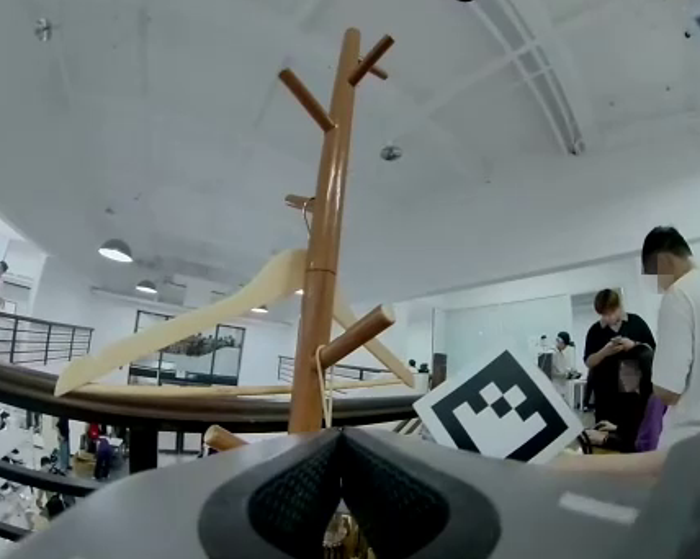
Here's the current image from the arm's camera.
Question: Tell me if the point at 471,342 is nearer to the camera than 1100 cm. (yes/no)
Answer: Yes

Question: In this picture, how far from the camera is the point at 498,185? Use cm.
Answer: Approximately 299.6 cm

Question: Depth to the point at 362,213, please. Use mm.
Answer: Approximately 4108 mm

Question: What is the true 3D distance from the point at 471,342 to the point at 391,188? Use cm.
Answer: Approximately 328.2 cm

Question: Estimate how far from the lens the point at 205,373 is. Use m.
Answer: Approximately 5.508 m

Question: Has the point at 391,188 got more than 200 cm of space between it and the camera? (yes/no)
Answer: Yes

